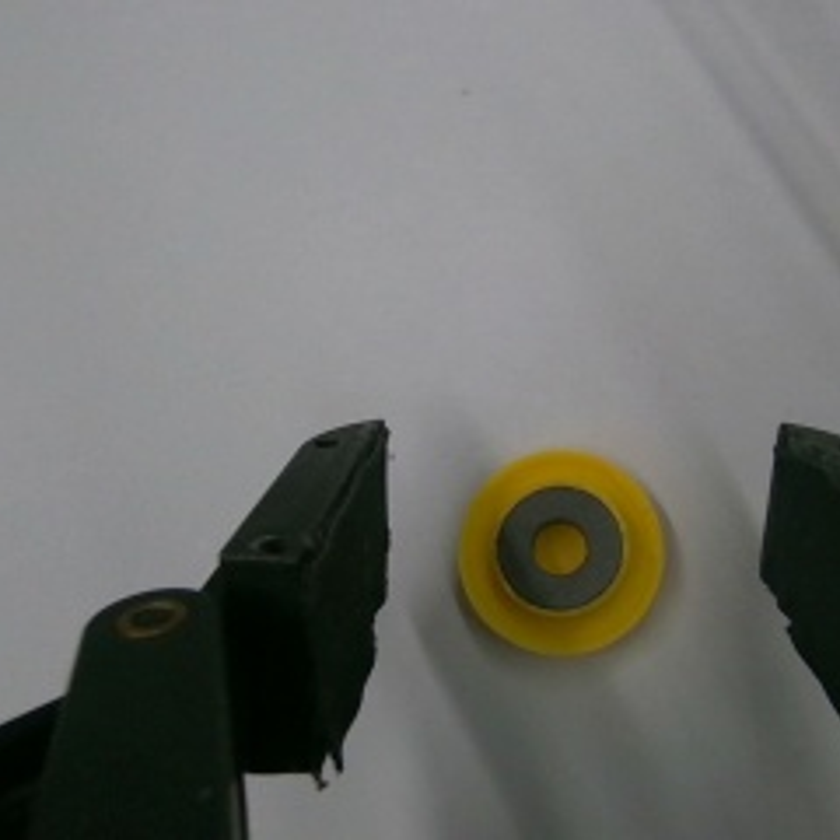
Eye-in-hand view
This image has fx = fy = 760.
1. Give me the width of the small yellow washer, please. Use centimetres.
3.0
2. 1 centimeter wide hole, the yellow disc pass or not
no
